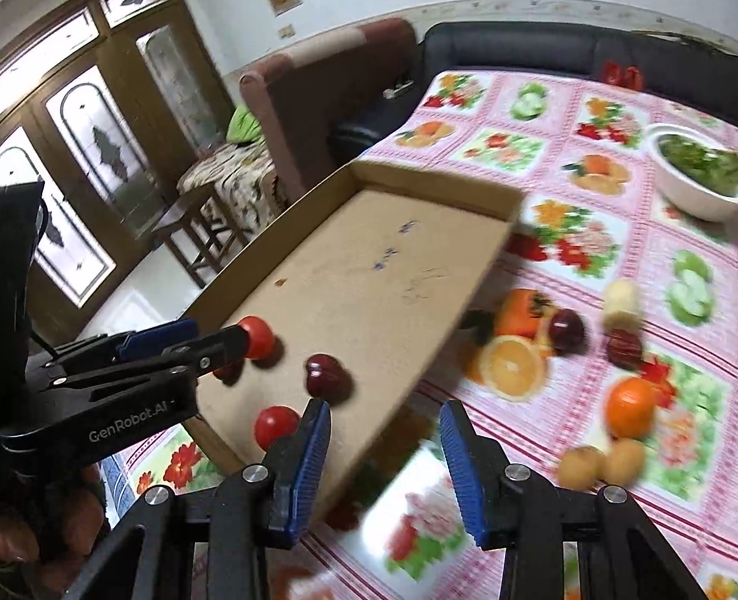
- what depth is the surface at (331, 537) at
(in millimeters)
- 163 millimeters
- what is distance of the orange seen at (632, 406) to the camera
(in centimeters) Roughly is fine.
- 13 centimeters
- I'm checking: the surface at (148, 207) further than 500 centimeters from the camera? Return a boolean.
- false
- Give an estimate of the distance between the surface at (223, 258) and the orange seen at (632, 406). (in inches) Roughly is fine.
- 80 inches
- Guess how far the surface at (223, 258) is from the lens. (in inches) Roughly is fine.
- 74 inches
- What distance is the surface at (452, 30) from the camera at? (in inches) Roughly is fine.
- 47 inches
